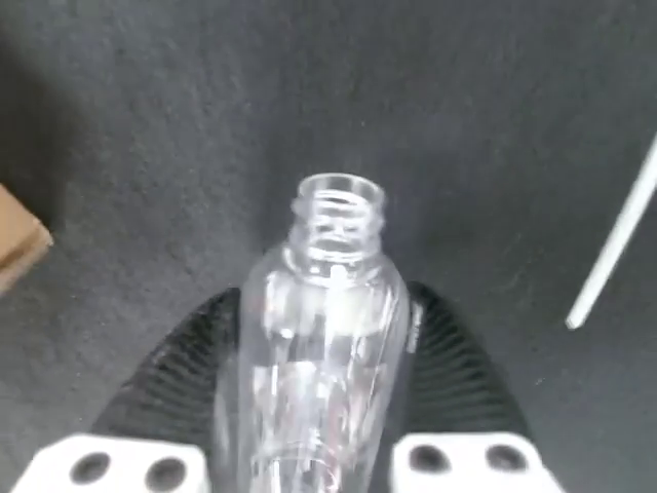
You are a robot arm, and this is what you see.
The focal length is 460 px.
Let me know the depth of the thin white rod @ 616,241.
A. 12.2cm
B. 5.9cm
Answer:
A
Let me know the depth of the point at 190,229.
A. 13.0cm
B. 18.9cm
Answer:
A
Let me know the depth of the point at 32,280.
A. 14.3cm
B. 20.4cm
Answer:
A
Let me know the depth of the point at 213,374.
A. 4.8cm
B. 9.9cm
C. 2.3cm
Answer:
B
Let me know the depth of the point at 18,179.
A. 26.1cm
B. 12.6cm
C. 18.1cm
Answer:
B
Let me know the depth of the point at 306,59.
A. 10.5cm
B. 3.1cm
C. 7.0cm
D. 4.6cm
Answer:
A
